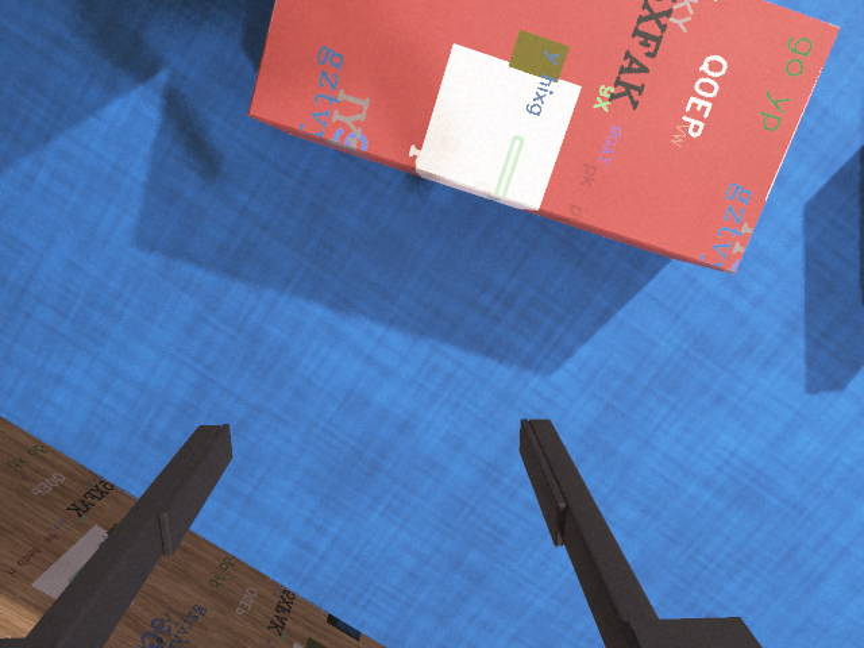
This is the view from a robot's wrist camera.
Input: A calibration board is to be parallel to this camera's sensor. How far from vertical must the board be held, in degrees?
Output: 78°
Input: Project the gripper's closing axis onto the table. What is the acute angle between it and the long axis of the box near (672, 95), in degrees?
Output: 18°
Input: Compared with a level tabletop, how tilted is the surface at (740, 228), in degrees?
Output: 0°
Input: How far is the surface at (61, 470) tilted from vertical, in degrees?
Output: 0°
